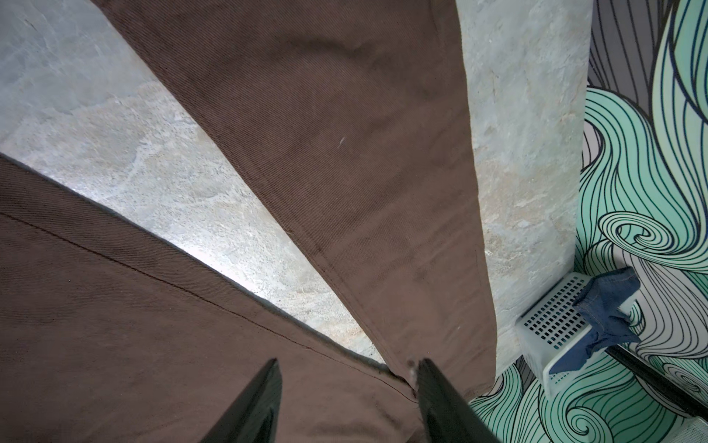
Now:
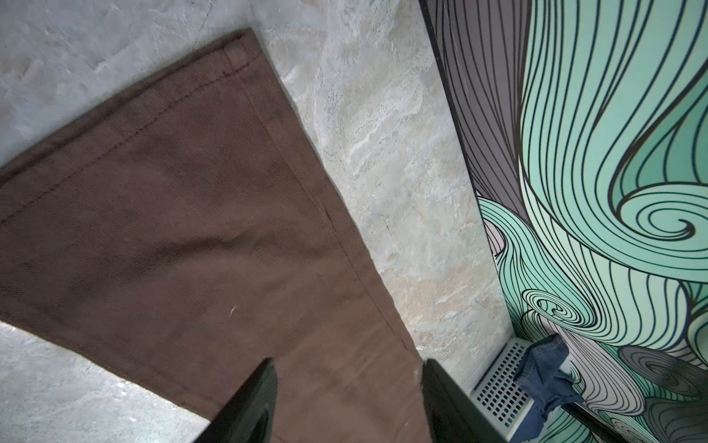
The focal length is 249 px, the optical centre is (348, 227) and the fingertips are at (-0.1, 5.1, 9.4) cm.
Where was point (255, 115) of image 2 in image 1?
out of view
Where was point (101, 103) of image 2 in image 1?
out of view
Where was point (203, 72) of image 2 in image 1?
out of view
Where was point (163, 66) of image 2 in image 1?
out of view
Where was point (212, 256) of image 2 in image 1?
[335, 62]
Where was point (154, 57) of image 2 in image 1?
out of view
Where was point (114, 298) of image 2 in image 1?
[249, 84]
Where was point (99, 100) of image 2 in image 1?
out of view
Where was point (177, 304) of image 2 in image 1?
[297, 116]
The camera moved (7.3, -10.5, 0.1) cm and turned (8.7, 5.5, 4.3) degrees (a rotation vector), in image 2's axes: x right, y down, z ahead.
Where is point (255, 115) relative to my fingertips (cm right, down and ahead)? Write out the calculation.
Same point in image 1: out of view, so can't triangulate
Depth by eye: about 18.6 cm
Right of the camera: about -7.0 cm
Down from the camera: about -7.8 cm
Offset = (right, down, depth) - fingertips = (-7.0, -7.8, 18.6) - (-0.1, 5.1, 9.4) = (-6.9, -12.9, 9.2) cm
Would closing now pinch that exact spot? no
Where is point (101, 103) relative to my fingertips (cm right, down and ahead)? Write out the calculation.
Same point in image 1: out of view, so can't triangulate
Depth by eye: about 14.3 cm
Right of the camera: about -14.3 cm
Down from the camera: about -6.7 cm
Offset = (right, down, depth) - fingertips = (-14.3, -6.7, 14.3) - (-0.1, 5.1, 9.4) = (-14.2, -11.8, 4.9) cm
Would closing now pinch that exact spot? no
